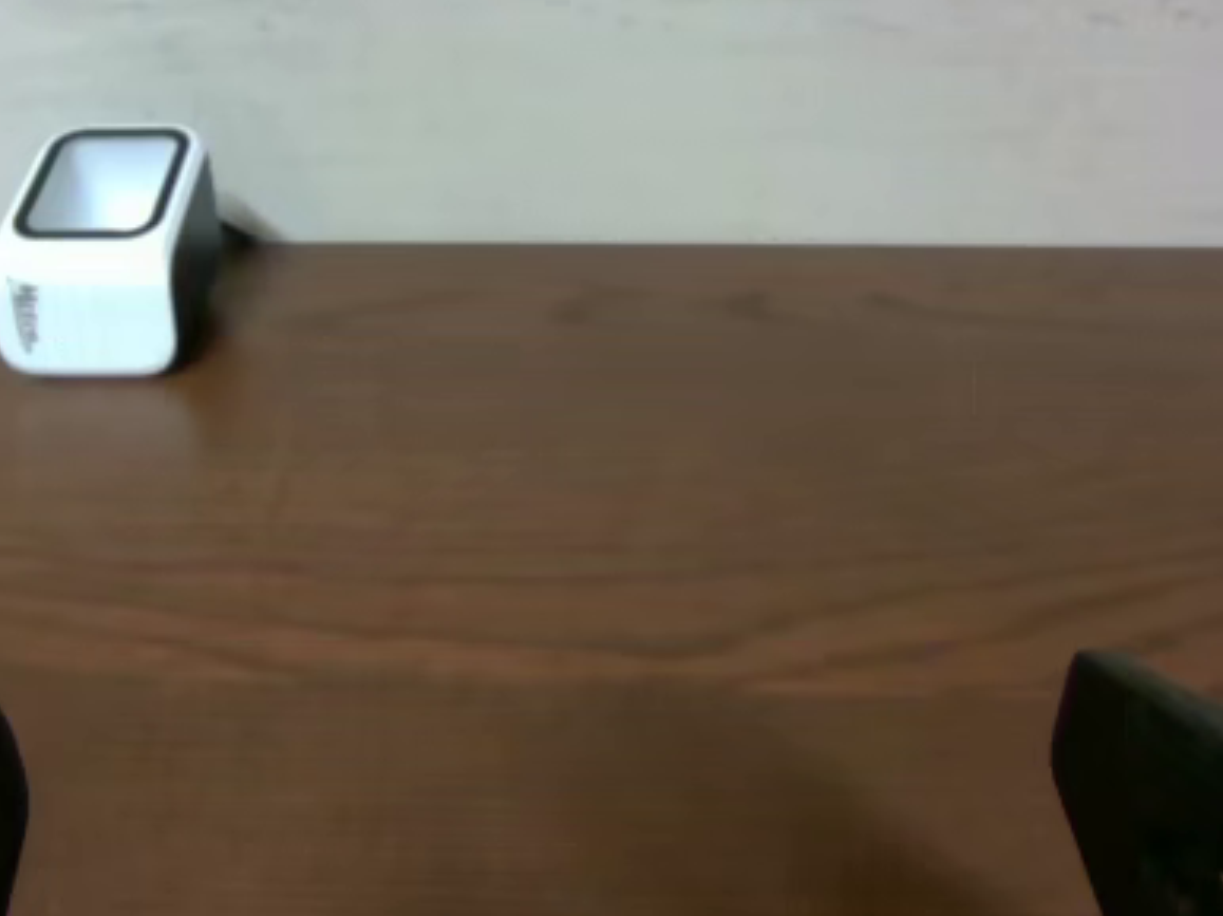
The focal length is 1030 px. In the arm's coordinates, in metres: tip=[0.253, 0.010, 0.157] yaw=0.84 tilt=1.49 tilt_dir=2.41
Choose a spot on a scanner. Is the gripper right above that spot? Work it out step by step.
Scanner: pixel (99, 255)
Spot straight below the gripper: below the picture
Gap right in the picture ≈ -0.186 m
Gap up in the picture ≈ 0.361 m
Picture right, in the arm's axes = (cos(yaw), sin(yaw)) = (cos(0.84), sin(0.84)) = (0.667, 0.745)
Picture up, in the arm's axes = (-sin(yaw), cos(yaw)) = (-0.745, 0.667)
Move = gap right × picture right + gap up × picture up = -0.186 × (0.667, 0.745) + 0.361 × (-0.745, 0.667) = (-0.393, 0.102) m
Goal = tip + move = (0.253, 0.010) + (-0.393, 0.102) = (-0.140, 0.112) m
Distance to move = √((-0.393)² + 0.102²) = 0.406 m
Lined up (within 0.02 m)? 0.406 ≥ 0.02, so no
